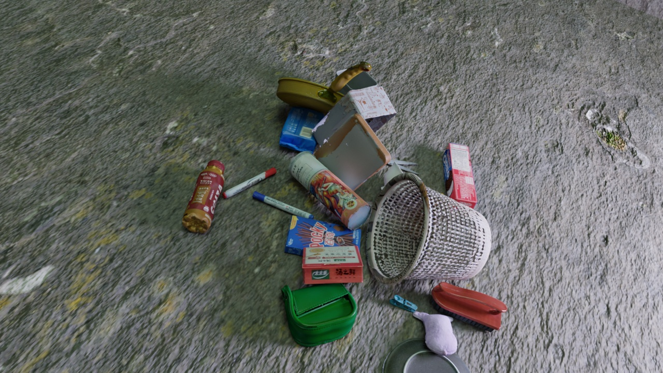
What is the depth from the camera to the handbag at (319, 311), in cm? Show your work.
Opposite edges: (285, 313), (357, 313)
Real size across the line of sight ≈ 13.4 cm
Size in pixels = 357 - 285 = 72 px
Focal length ≈ 480 px
Depth = focal length * real size / size in pixels = 480 * 13.4 / 72 = 89.3 cm
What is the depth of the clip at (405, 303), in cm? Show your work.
Opposite edges: (391, 298), (415, 310)
Real size across the line of sight ≈ 5.4 cm
Size in pixels = sqrt((415 - 391)^2 + (310 - 298)^2) = 27 px
Depth = focal length * real size / size in pixels = 480 * 5.4 / 27 = 96.0 cm
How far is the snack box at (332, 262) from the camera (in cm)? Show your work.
Opposite edges: (302, 266), (363, 264)
Real size across the line of sight ≈ 11.8 cm
Size in pixels = sqrt((363 - 302)^2 + (266 - 264)^2) = 61 px
Depth = focal length * real size / size in pixels = 480 * 11.8 / 61 = 92.9 cm
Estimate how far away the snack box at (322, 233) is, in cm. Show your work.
Opposite edges: (287, 233), (359, 247)
Real size across the line of sight ≈ 15.8 cm
Size in pixels = sqrt((359 - 287)^2 + (247 - 233)^2) = 73 px
Depth = focal length * real size / size in pixels = 480 * 15.8 / 73 = 103.9 cm
